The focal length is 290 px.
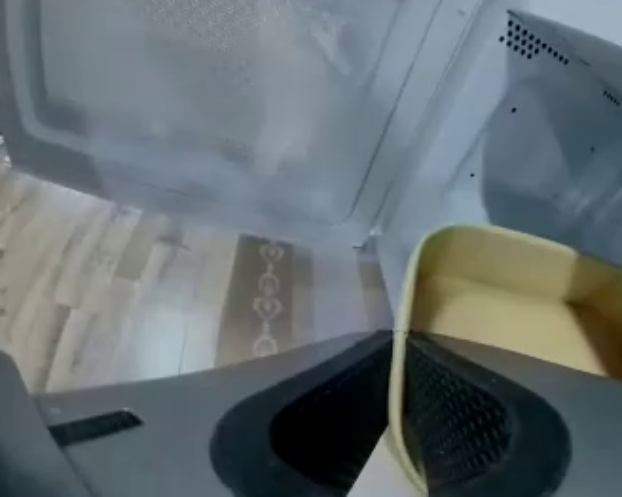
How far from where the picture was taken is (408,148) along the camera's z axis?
0.601 ft

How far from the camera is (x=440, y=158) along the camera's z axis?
17.9 cm

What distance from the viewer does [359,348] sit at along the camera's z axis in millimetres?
105

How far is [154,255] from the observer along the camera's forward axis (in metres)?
1.053

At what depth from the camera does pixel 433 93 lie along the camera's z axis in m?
0.150

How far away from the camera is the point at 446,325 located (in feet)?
0.463

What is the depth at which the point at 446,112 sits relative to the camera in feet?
0.499
